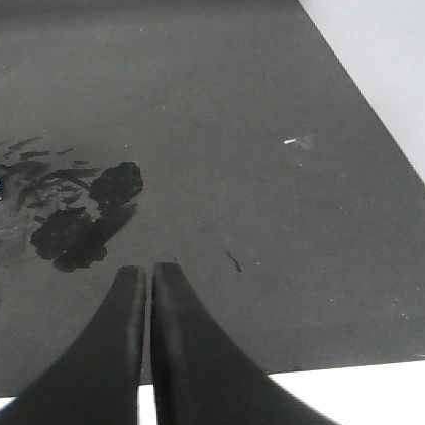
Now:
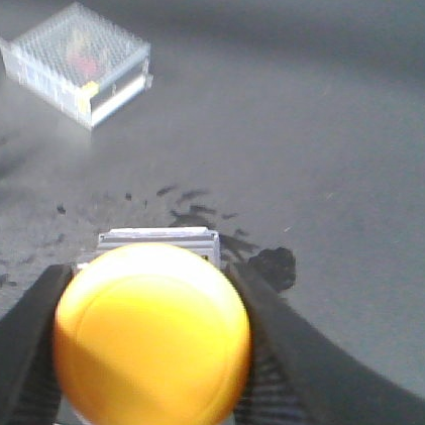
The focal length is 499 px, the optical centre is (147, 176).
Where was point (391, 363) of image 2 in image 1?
[254, 224]
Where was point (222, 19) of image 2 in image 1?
[28, 1]
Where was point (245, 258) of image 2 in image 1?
[88, 182]
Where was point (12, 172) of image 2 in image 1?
out of view
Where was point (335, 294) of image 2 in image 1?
[186, 184]
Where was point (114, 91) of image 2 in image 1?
out of view
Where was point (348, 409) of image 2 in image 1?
on the gripper
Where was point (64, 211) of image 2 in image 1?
out of view
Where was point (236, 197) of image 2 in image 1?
[69, 134]
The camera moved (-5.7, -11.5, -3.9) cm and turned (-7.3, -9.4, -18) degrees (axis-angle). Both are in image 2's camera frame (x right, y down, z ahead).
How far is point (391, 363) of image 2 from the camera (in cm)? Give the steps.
In image 1: (254, 224)
Lens distortion: small
Corrected for the turn = (254, 224) rotated by (7.3, 9.4, 18) degrees = (330, 207)
Shift in y = 207 − 363 = -156 px
Pixels from centre = 207 − 176 = 31 px
Depth = (focal length × move down − pixels from centre × move ahead) ÷ shift = (499 × (-11.5) − 31 × (-3.9)) ÷ (-156) = (-5738.5 − (-120.9)) ÷ (-156) = -5617.6 ÷ (-156) = 36.0 cm
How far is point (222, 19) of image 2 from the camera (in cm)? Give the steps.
In image 1: (28, 1)
Lens distortion: small
Corrected for the turn = (28, 1) rotated by (7.3, 9.4, 18) degrees = (178, -87)
Shift in y = -87 − 19 = -106 px
Pixels from centre = -87 − 176 = -263 px
Depth = (focal length × move down − pixels from centre × move ahead) ÷ shift = (499 × (-11.5) − (-263) × (-3.9)) ÷ (-106) = (-5738.5 − 1025.7) ÷ (-106) = -6764.2 ÷ (-106) = 63.8 cm
